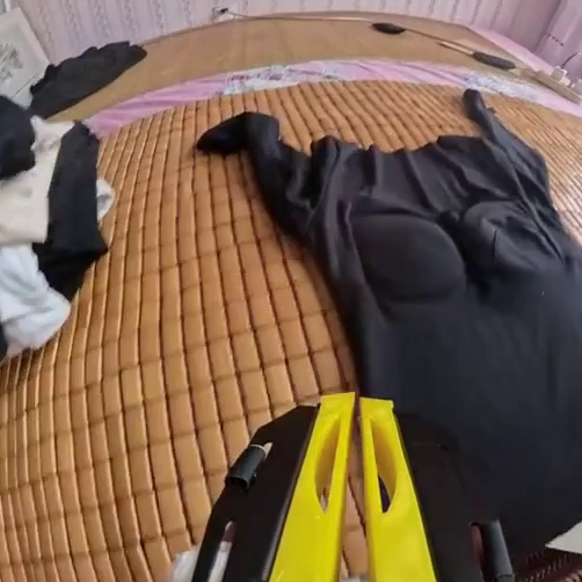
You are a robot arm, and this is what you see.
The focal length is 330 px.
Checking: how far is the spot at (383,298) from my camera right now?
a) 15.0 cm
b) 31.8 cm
b)

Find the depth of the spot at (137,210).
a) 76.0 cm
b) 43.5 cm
b)

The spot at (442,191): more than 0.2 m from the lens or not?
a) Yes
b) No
a)

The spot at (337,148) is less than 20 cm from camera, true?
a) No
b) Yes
a)

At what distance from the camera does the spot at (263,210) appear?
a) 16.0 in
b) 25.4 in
a)

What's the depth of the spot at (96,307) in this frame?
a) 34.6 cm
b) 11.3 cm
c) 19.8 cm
a)

